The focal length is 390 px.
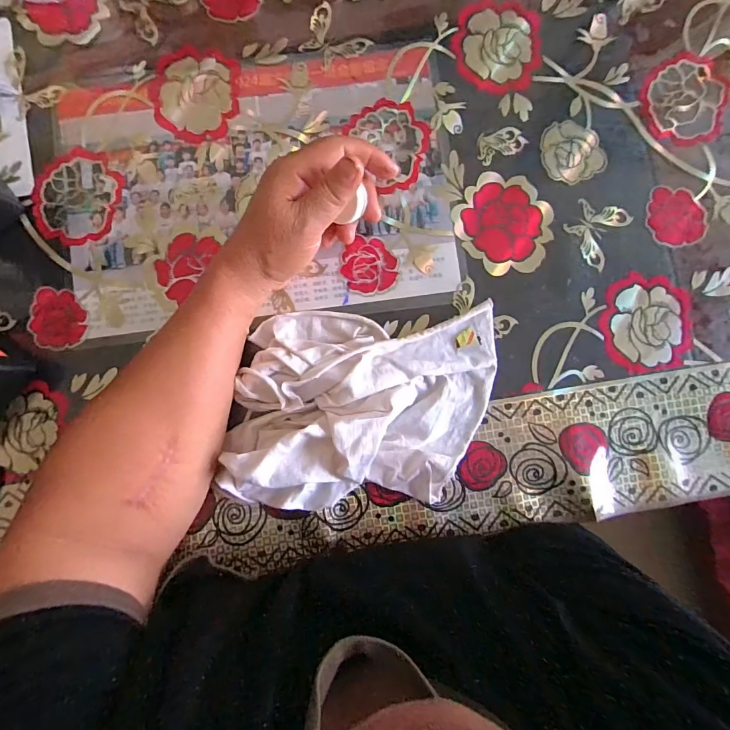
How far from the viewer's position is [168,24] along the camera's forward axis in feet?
1.054

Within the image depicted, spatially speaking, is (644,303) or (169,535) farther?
(644,303)

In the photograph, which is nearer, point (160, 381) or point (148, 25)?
point (160, 381)

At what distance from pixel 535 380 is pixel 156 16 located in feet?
1.388

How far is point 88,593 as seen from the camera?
0.688ft

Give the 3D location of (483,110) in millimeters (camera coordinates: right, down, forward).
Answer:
(95, -204, 317)

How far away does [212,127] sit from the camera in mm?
318

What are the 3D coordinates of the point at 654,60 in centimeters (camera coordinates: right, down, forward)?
(23.4, -24.6, 31.8)

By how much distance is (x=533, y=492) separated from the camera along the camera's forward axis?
0.298 meters

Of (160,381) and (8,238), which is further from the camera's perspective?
(8,238)

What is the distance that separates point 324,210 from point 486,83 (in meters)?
0.198

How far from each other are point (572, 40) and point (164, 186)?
0.351 metres

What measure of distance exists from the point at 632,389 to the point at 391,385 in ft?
0.622

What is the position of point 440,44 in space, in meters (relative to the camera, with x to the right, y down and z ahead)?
(0.061, -0.259, 0.319)

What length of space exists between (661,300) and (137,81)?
0.453m

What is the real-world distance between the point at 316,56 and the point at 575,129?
0.710ft

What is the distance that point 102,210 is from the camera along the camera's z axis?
0.313 m

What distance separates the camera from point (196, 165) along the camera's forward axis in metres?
0.315

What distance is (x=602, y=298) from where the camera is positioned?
30.7cm

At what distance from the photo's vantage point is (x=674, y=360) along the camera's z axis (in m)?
0.305

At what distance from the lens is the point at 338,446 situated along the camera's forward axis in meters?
0.258
